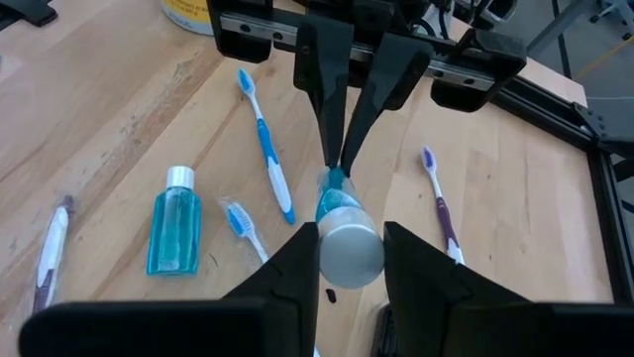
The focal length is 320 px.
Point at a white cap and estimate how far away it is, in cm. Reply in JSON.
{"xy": [179, 173], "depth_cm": 27.5}
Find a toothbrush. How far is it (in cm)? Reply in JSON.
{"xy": [248, 85], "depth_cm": 34.9}
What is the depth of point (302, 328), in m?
0.064
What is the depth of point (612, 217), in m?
0.419
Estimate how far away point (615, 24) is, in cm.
328.9
